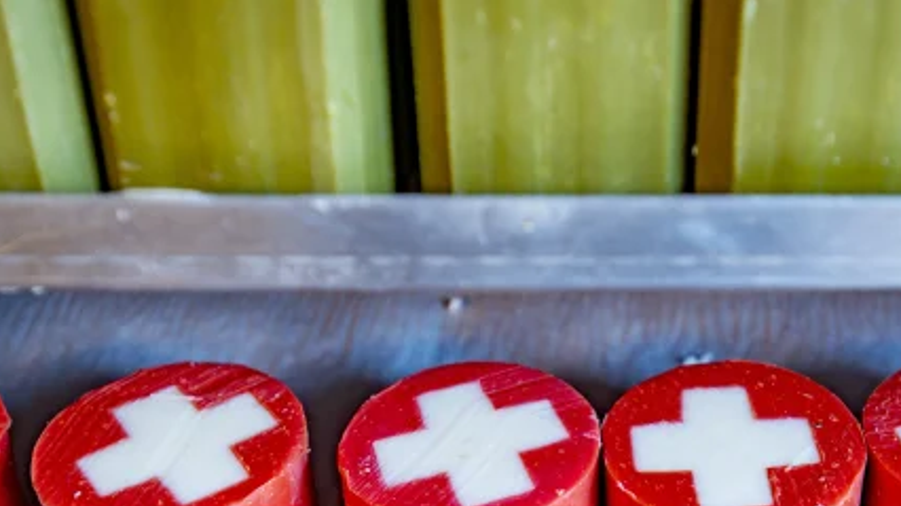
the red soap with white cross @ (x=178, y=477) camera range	49.7 cm
